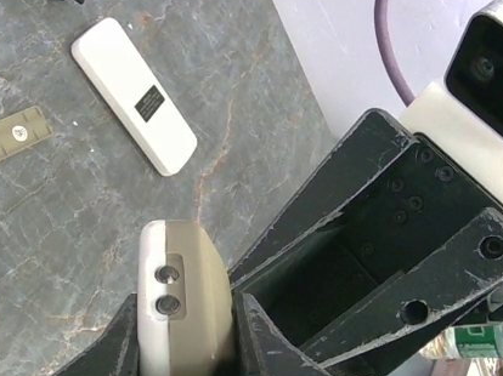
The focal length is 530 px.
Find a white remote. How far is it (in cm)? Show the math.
Position in the image: (135, 94)
Opposite edges: (89, 29), (184, 166)
Apparent size = √((184 - 89)² + (166 - 29)²) = 167 px
True size ≈ 13.6 cm
Depth = focal length · true size / apparent size = 530 · 13.6 / 167 = 43.2 cm
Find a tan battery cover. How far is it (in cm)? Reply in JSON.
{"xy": [10, 135], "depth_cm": 35.7}
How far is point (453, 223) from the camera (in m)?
0.190
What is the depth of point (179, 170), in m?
0.481
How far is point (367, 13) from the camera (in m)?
0.656
